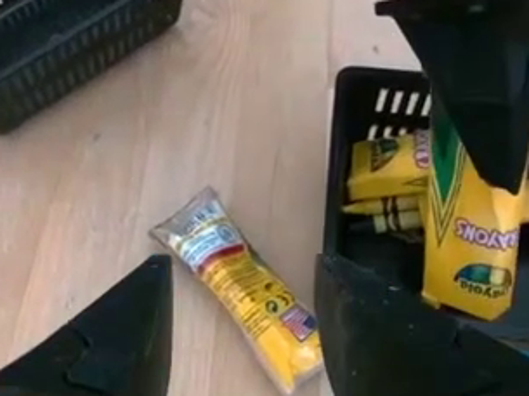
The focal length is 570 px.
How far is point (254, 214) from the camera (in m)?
0.28
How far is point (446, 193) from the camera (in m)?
0.22
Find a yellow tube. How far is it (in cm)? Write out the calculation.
Position in the image: (236, 290)
Endpoints: (180, 209), (314, 373)
Apparent span = √((314 - 180)² + (373 - 209)²) = 212 px
Real span ≈ 9.2 cm
Distance = focal length · real span / apparent span = 570 · 9.2 / 212 = 24.7 cm
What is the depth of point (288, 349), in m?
0.23
